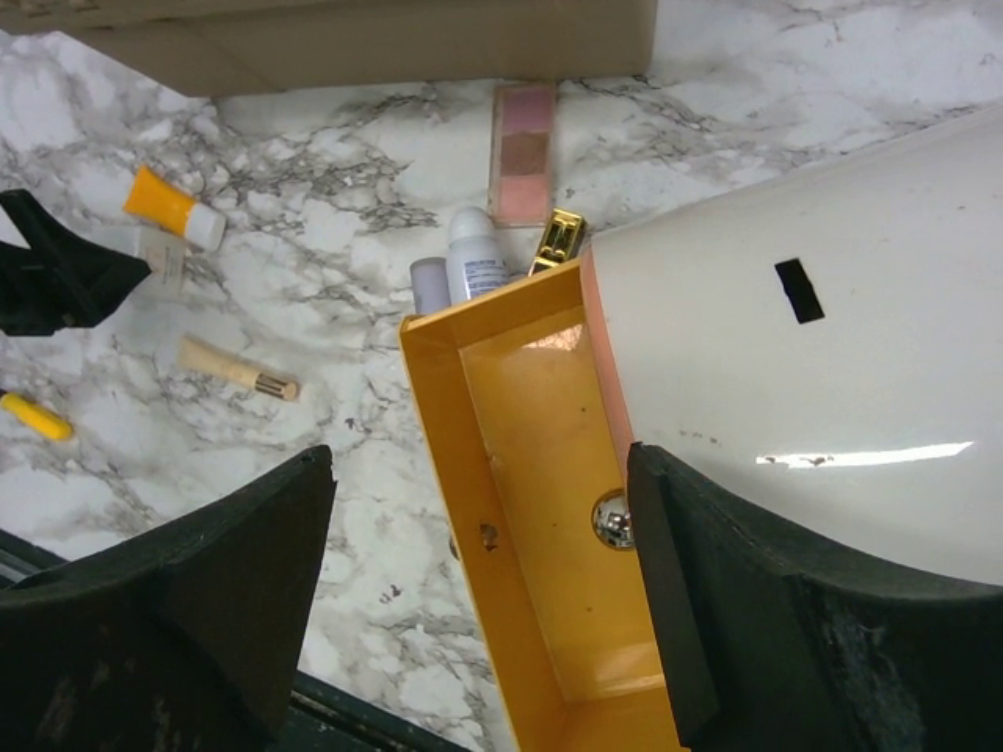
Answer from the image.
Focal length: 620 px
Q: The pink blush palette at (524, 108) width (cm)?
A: 4.3 cm.
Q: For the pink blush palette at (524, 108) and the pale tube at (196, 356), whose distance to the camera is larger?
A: The pale tube.
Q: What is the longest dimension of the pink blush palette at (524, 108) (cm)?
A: 10.5 cm.
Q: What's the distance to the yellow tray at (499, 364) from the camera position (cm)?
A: 34.9 cm.
